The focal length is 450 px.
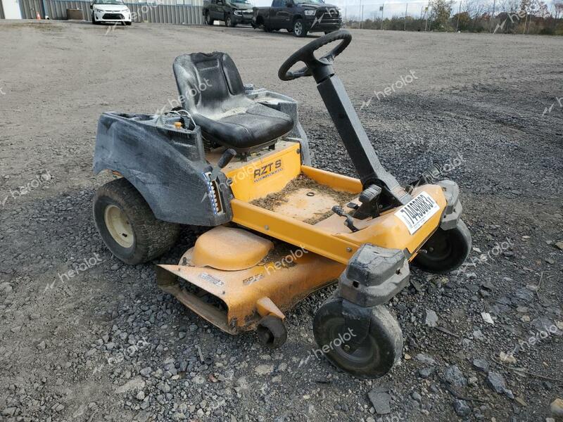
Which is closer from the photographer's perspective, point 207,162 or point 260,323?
point 260,323

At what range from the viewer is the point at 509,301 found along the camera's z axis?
9.95 feet

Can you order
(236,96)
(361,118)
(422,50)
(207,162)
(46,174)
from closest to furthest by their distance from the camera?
(207,162), (236,96), (46,174), (361,118), (422,50)

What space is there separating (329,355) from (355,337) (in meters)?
0.25

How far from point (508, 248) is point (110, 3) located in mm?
17962

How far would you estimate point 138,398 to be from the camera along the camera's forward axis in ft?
7.61

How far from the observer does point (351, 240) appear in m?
2.50

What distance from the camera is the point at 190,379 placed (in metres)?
2.45

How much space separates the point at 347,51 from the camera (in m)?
12.9

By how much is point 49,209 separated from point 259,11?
15.3m

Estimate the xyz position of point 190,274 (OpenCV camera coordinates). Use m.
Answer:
(-0.54, 0.38, 2.69)

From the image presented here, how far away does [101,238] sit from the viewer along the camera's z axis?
3686 mm

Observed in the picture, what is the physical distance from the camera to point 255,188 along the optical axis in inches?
127

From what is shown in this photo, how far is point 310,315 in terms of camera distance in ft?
9.56

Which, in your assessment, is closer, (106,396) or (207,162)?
(106,396)

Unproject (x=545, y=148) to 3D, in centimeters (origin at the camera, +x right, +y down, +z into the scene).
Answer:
(332, -79, 572)

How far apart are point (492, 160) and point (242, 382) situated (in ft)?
14.0

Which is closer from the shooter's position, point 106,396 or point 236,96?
point 106,396

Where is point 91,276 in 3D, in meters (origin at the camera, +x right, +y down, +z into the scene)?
(-1.40, 0.48, 3.33)

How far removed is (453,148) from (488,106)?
2307 mm

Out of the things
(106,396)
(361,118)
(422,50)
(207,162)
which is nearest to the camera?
(106,396)

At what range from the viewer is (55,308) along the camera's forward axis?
2.98 meters

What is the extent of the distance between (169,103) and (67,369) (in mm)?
5689
